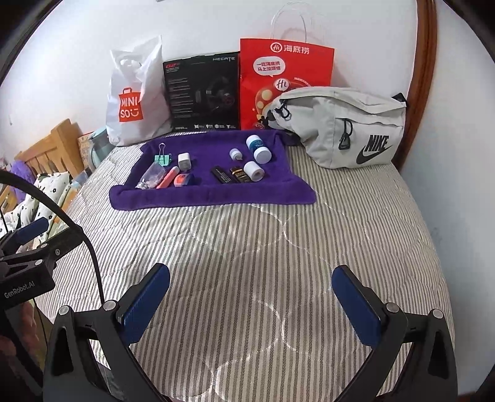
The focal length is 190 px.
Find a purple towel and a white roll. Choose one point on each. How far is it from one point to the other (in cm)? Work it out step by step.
Purple towel: pixel (208, 148), depth ≈ 44.8 cm
White roll: pixel (253, 170), depth ≈ 35.0 cm
Offset across the image ≈ 13.6 cm
Depth offset = 44.8 - 35.0 = 9.8 cm
Distance = sqrt(offset across the image^2 + depth offset^2) = sqrt(13.6^2 + 9.8^2) = 16.8 cm
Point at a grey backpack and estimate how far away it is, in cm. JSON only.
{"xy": [344, 127], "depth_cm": 32.7}
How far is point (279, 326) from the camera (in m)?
0.203
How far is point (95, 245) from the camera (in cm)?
26.9
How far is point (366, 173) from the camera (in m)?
0.407
